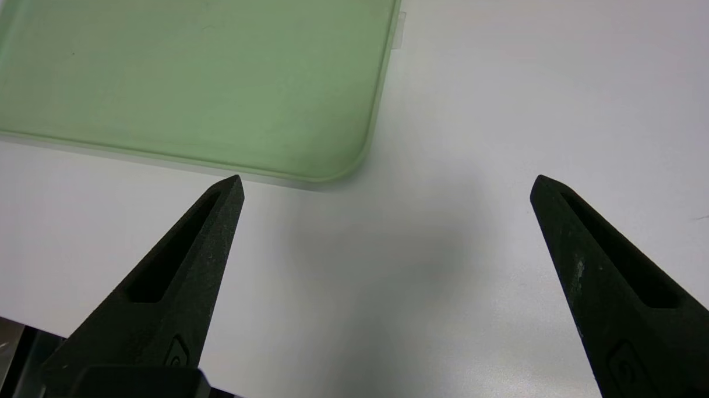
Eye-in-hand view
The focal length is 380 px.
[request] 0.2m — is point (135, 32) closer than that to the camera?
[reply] no
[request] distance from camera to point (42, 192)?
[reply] around 31.1cm
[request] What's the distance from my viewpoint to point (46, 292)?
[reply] around 28.7cm
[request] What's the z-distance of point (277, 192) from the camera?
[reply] around 26.6cm
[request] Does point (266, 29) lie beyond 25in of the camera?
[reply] no
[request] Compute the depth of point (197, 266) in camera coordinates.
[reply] around 8.4cm
